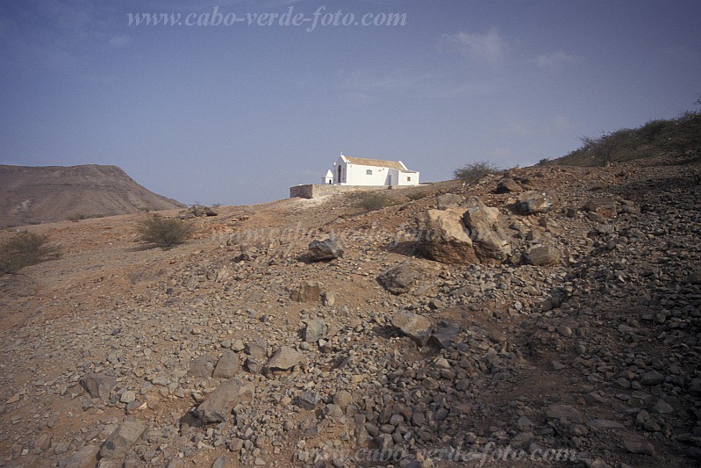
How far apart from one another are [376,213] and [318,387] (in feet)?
21.8

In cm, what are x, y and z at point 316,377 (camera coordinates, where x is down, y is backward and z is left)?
(174, -412, 42)

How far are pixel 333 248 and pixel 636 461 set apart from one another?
17.0 feet

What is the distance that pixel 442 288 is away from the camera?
18.0 feet

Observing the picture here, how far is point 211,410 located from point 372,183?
31.4 meters

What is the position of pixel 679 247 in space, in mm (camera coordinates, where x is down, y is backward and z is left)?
(195, -5039, -4885)

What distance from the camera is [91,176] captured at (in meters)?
59.5

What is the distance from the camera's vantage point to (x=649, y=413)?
271 cm

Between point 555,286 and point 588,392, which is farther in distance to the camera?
point 555,286

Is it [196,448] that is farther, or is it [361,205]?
[361,205]

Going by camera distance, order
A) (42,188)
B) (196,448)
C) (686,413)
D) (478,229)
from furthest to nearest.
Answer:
(42,188), (478,229), (196,448), (686,413)

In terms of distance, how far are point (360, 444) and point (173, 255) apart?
955cm

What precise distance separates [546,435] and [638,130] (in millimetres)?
25347

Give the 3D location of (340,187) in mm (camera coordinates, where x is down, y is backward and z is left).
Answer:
(-3892, -28406, 808)

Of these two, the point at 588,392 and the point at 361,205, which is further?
the point at 361,205

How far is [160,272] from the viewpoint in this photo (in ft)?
25.8

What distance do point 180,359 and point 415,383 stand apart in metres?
3.10

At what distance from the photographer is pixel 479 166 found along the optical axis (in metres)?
18.4

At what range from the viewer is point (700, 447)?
232 cm

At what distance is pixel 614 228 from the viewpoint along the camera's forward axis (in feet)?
20.7

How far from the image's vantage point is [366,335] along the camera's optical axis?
476 cm

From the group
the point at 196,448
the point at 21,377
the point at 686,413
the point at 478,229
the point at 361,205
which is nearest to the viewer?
the point at 686,413

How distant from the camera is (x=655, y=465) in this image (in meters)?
2.28
